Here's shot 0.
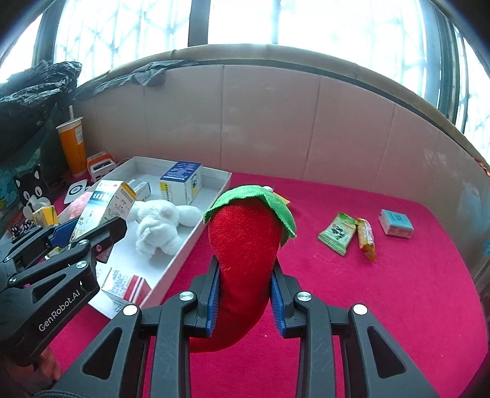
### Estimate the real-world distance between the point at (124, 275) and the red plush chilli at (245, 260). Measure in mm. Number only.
157

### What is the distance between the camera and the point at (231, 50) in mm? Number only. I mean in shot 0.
298

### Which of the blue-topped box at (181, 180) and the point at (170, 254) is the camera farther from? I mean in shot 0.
blue-topped box at (181, 180)

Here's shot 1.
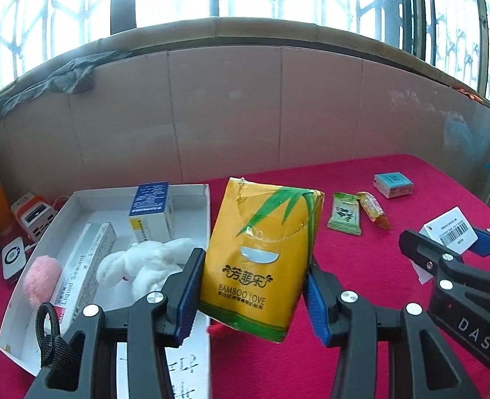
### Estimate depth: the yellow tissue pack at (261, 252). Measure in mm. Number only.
98

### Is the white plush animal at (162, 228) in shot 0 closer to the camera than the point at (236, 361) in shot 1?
no

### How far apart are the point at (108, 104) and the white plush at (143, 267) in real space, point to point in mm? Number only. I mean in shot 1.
293

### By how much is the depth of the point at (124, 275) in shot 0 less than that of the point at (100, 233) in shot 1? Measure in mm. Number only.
92

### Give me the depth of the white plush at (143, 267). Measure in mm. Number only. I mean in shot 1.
198

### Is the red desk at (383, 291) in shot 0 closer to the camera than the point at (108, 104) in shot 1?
yes

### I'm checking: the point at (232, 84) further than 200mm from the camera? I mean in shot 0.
yes

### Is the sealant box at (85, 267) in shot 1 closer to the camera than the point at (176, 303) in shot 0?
no

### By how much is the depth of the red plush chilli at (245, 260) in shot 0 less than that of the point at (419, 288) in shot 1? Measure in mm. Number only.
111

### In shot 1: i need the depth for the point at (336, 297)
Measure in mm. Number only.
76

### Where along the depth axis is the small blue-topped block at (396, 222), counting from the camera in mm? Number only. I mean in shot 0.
273

